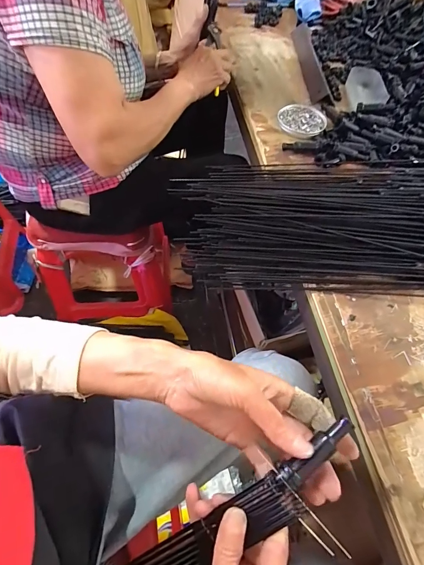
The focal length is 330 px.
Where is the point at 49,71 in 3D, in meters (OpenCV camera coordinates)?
(-0.221, -0.286, 0.441)

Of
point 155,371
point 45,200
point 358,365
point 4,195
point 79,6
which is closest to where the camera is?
point 155,371

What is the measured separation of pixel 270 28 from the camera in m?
0.802

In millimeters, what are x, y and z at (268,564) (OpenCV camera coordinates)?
(42, 210, 244)

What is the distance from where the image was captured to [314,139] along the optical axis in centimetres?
57.9

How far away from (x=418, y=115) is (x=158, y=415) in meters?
0.673

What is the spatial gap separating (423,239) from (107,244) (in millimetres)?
652

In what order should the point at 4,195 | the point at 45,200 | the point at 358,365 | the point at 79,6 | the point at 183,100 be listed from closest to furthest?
the point at 358,365 → the point at 79,6 → the point at 183,100 → the point at 45,200 → the point at 4,195

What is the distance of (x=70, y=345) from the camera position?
323 mm

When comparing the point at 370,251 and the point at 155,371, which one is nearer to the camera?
the point at 155,371

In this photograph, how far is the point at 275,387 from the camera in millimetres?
282

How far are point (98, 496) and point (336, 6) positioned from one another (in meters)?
1.135

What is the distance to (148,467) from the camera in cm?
39.5

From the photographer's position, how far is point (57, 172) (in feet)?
2.050

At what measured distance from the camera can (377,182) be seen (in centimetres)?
48.5

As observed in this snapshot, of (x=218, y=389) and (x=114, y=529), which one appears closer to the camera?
(x=218, y=389)

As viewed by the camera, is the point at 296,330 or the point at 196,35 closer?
the point at 196,35

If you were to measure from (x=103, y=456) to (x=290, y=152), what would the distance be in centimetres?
53.9

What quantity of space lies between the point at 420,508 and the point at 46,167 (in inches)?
28.97

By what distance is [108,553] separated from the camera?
379 mm

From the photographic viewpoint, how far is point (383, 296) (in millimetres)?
428

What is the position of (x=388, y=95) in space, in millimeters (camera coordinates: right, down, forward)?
(354, -375, 649)

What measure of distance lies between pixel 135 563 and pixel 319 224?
0.420 meters
